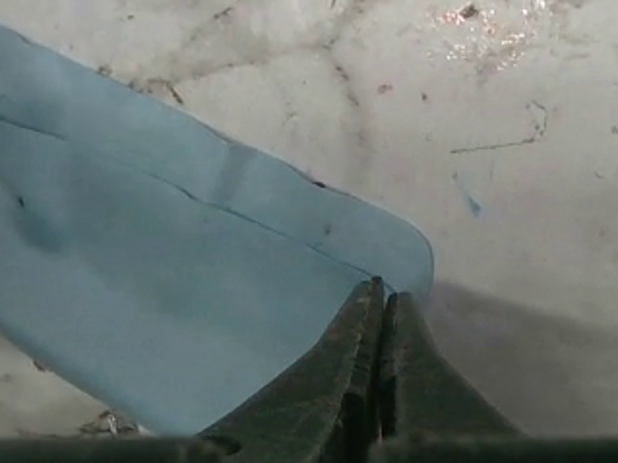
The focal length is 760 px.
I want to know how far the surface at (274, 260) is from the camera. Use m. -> Its depth is about 0.175 m.
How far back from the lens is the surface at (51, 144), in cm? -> Its depth is about 19.7 cm.
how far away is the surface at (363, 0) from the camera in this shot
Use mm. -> Estimated at 156 mm.
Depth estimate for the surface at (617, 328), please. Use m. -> Around 0.143 m.
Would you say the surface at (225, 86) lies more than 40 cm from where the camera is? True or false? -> false
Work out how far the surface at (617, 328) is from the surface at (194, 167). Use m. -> ~0.100 m
